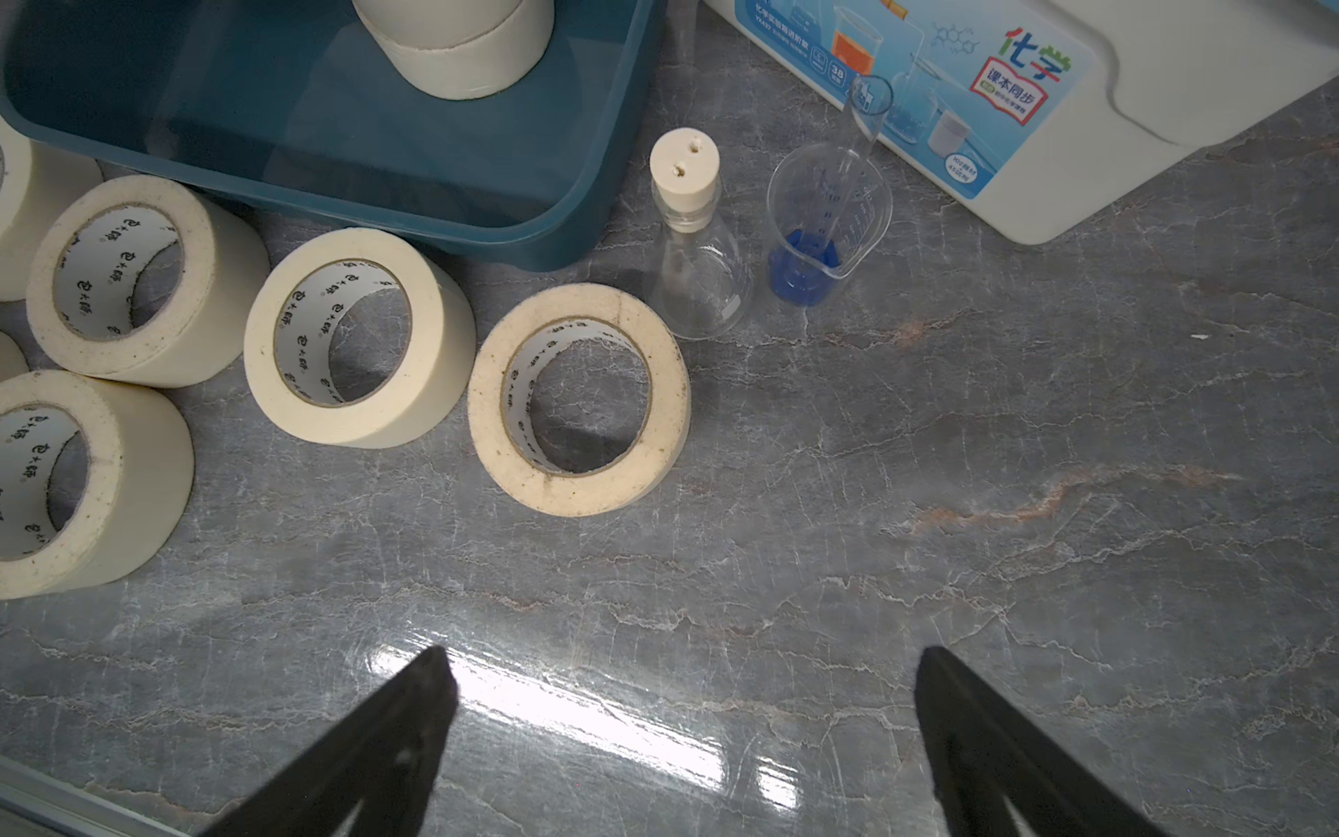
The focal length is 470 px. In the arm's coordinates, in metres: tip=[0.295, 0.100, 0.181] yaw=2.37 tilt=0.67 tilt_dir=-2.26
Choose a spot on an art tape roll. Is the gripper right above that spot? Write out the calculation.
Art tape roll: at (565, 315)
Going straight down, the gripper lands at: (703, 572)
Gap right in the picture ≈ -0.073 m
Gap up in the picture ≈ 0.127 m
Picture right, in the arm's axes = (cos(yaw), sin(yaw)) = (cos(2.37), sin(2.37)) = (-0.717, 0.697)
Picture up, in the arm's axes = (-sin(yaw), cos(yaw)) = (-0.697, -0.717)
Move = gap right × picture right + gap up × picture up = -0.073 × (-0.717, 0.697) + 0.127 × (-0.697, -0.717) = (-0.036, -0.142) m
New position = tip + move = (0.295, 0.100) + (-0.036, -0.142) = (0.259, -0.042) m
Length of the move = √((-0.036)² + (-0.142)²) = 0.146 m
Lined up (within 0.02 m)? 0.146 ≥ 0.02, so no
